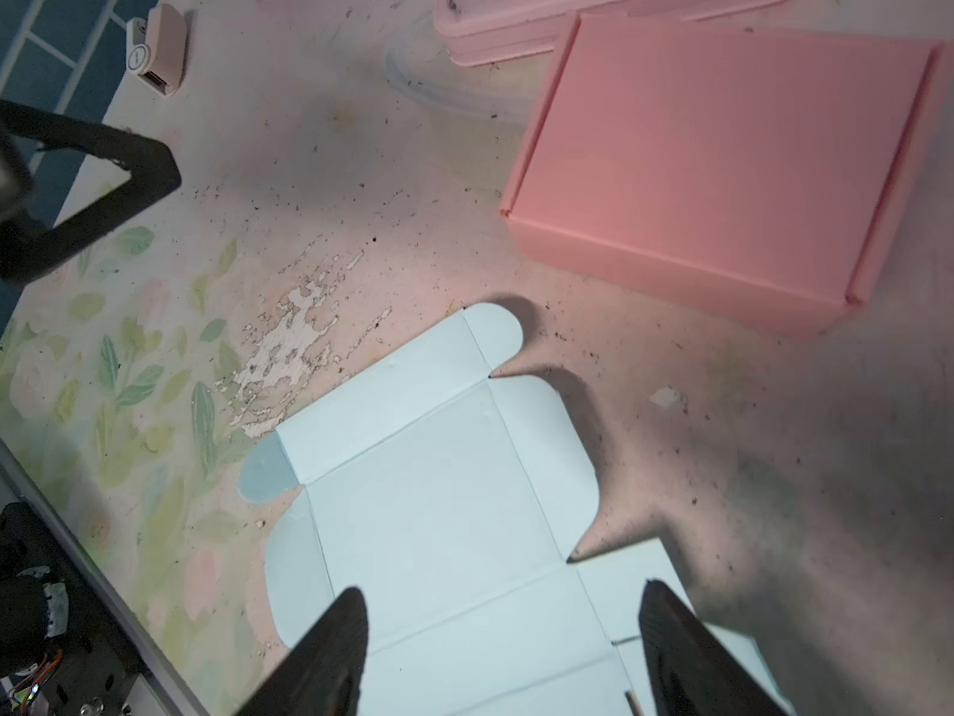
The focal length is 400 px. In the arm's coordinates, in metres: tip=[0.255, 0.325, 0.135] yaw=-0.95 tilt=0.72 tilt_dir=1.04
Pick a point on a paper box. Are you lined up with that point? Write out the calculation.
Paper box: at (443, 511)
Going straight down, the gripper lands at: (573, 524)
Error right in the picture ≈ -0.074 m
Error up in the picture ≈ 0.003 m
Picture right, in the arm's axes = (cos(yaw), sin(yaw)) = (cos(-0.95), sin(-0.95)) = (0.582, -0.813)
Picture up, in the arm's axes = (-sin(yaw), cos(yaw)) = (0.813, 0.582)
Move = error right × picture right + error up × picture up = -0.074 × (0.582, -0.813) + 0.003 × (0.813, 0.582) = (-0.041, 0.062) m
New position = tip + move = (0.255, 0.325) + (-0.041, 0.062) = (0.214, 0.387) m
Distance to move = √((-0.041)² + 0.062²) = 0.074 m
Lined up (within 0.02 m)? 0.074 ≥ 0.02, so no
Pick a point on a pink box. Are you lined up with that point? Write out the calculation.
Pink box: at (717, 167)
Going straight down, the gripper lands at: (573, 524)
Error right in the picture ≈ 0.072 m
Error up in the picture ≈ 0.144 m
Picture right, in the arm's axes = (cos(yaw), sin(yaw)) = (cos(-0.95), sin(-0.95)) = (0.582, -0.813)
Picture up, in the arm's axes = (-sin(yaw), cos(yaw)) = (0.813, 0.582)
Move = error right × picture right + error up × picture up = 0.072 × (0.582, -0.813) + 0.144 × (0.813, 0.582) = (0.159, 0.025) m
New position = tip + move = (0.255, 0.325) + (0.159, 0.025) = (0.414, 0.350) m
Distance to move = √(0.159² + 0.025²) = 0.161 m
Lined up (within 0.02 m)? 0.161 ≥ 0.02, so no
